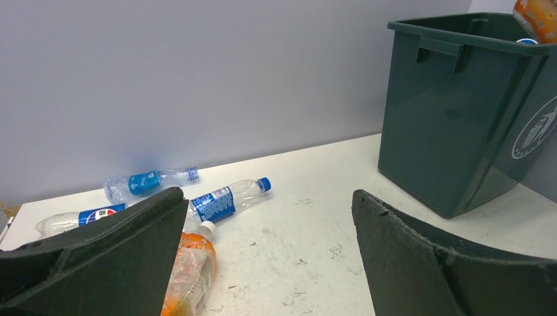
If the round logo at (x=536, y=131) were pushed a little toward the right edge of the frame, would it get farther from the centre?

yes

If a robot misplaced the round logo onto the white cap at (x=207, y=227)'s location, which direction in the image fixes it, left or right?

right

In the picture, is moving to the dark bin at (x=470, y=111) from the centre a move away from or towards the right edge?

towards

